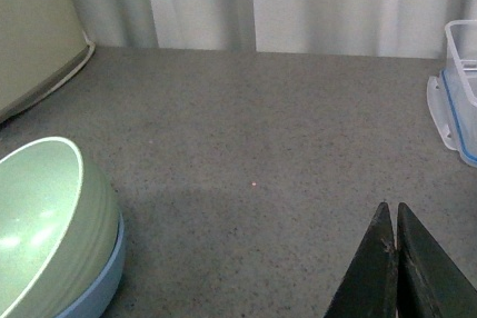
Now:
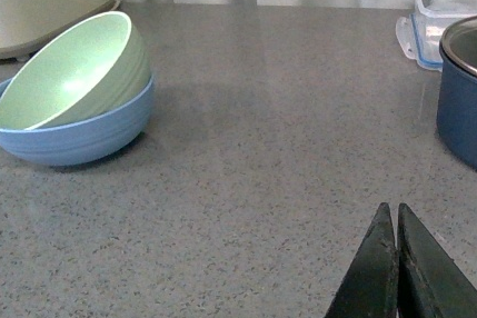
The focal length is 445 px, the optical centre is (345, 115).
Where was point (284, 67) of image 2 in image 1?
[294, 160]
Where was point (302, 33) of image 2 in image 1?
[313, 100]
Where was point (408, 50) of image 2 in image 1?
[447, 136]
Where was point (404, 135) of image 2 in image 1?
hidden
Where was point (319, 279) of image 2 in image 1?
out of view
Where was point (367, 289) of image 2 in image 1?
on the gripper
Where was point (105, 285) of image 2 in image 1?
out of view
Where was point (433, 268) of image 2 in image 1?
on the gripper
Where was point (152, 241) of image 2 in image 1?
out of view
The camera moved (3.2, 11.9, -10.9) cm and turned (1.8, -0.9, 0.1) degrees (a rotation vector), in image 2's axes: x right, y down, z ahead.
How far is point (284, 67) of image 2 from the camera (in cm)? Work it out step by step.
Match in image 1: (294, 160)
Lens distortion: small
Without the rotation = (294, 160) rotated by (-1.8, 0.9, -0.1) degrees = (301, 174)
Shift in y = 174 - 67 = 107 px
Pixels from centre = 174 - 115 = 59 px
Depth = (focal length * move down - pixels from centre * move ahead) / shift = (445 * 11.9 - 59 * (-10.9)) / 107 = (5295.5 - (-643.1)) / 107 = 5938.6 / 107 = 55.5 cm
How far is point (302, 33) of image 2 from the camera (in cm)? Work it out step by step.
Match in image 1: (313, 100)
Lens distortion: small
Without the rotation = (313, 100) rotated by (-1.8, 0.9, -0.1) degrees = (320, 114)
Shift in y = 114 - 33 = 81 px
Pixels from centre = 114 - 115 = -1 px
Depth = (focal length * move down - pixels from centre * move ahead) / shift = (445 * 11.9 - (-1) * (-10.9)) / 81 = (5295.5 - 10.9) / 81 = 5284.6 / 81 = 65.2 cm
